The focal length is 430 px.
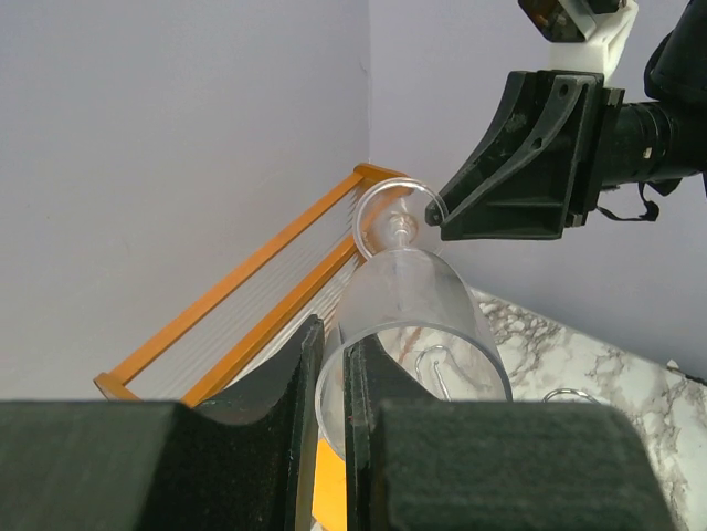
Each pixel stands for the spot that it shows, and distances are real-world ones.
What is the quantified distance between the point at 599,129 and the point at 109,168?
48.3cm

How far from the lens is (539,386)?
74.6cm

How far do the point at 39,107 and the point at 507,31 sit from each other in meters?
0.624

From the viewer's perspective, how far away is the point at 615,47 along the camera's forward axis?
256 millimetres

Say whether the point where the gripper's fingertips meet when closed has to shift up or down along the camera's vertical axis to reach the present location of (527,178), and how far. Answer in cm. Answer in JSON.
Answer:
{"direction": "up", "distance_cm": 7.7}

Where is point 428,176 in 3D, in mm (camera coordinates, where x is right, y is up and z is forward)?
(144, 194, 887)

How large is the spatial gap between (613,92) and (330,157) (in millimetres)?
628

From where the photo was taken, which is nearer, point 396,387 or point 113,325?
point 396,387

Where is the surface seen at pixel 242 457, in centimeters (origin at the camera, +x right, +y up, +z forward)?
(-1.2, -2.0, 4.7)

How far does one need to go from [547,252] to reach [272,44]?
60.3cm

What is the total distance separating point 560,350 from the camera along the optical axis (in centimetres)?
80.0

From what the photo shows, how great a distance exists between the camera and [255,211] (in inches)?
27.99

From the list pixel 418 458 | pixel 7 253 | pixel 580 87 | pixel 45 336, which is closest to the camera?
pixel 418 458

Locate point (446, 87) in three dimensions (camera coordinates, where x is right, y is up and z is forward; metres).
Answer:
(0.157, 0.323, 0.760)

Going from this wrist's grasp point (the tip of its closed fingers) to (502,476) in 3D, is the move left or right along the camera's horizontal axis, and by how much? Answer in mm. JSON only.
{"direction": "right", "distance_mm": 17}

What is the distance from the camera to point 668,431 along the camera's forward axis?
0.679m

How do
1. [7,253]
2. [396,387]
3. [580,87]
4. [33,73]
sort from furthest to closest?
[7,253] > [33,73] > [580,87] > [396,387]

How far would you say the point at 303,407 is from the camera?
0.250ft

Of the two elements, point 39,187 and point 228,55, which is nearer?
point 39,187

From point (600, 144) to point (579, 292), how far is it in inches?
25.85

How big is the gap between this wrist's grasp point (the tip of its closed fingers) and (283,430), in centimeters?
9.1

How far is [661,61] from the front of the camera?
278 mm

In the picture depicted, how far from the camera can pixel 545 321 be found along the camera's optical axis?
2.801 ft

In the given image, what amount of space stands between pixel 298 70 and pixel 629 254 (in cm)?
63.2

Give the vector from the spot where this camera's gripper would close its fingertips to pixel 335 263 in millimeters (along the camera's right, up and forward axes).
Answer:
(-21, 28, 406)

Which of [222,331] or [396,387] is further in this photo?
[222,331]

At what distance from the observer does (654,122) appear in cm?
27.0
